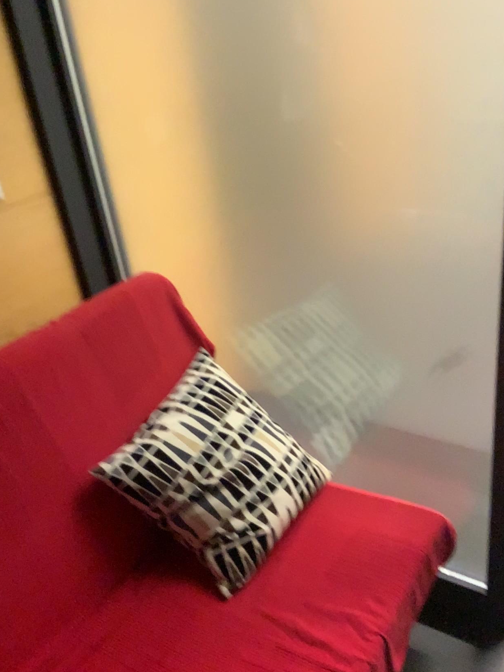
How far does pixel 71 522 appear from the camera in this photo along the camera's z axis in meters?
1.37

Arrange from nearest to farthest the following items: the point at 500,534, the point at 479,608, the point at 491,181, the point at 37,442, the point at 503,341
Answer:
the point at 491,181 < the point at 503,341 < the point at 37,442 < the point at 500,534 < the point at 479,608

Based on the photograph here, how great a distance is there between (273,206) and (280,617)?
0.99 m

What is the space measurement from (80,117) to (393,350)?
100 cm

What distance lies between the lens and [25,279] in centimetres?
164

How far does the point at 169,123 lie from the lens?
66.6 inches

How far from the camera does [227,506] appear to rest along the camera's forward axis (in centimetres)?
140

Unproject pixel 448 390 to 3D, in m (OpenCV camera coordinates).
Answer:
(0.61, 0.17, 2.02)

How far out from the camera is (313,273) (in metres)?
1.74

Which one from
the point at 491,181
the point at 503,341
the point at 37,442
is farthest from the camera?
the point at 37,442

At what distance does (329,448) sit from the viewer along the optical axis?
1743mm

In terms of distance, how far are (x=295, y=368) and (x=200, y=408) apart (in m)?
0.32

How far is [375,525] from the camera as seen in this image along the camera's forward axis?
1.44 meters

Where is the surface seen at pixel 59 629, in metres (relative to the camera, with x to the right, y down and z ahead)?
(-0.38, 0.58, 1.31)

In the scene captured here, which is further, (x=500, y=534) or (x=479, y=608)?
(x=479, y=608)

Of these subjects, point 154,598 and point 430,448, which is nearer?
point 154,598

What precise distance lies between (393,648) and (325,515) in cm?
30

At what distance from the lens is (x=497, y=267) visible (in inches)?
45.7

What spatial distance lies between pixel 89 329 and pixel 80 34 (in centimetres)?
71

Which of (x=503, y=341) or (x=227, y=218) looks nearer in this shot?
(x=503, y=341)

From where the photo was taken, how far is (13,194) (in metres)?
1.57

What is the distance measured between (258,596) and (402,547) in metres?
0.32

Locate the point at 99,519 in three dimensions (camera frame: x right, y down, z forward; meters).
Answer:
(-0.33, 0.40, 1.43)
